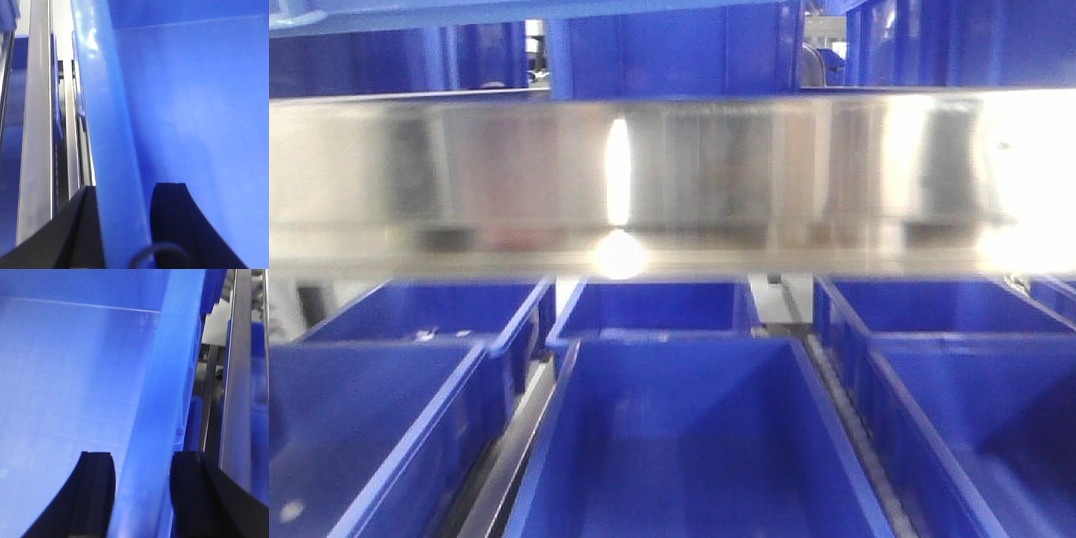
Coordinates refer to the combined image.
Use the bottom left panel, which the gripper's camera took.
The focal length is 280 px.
Operator: Tell me how far into the scene the point at (151, 303) sits, measured from the camera. I need it in inches.
Robot: 13
Operator: Estimate how far from the lens the metal rail near (238, 397) is. I need it in inches.
Robot: 16
Operator: Is it more than 5.6 inches from the camera to the point at (99, 434)? Answer yes or no.
Robot: Yes
Operator: please estimate depth for the point at (233, 334)
I need it in inches.
Robot: 19
Operator: Identify whichever of the point at (157, 336) and the point at (29, 504) lies farther from the camera.
Robot: point at (29, 504)
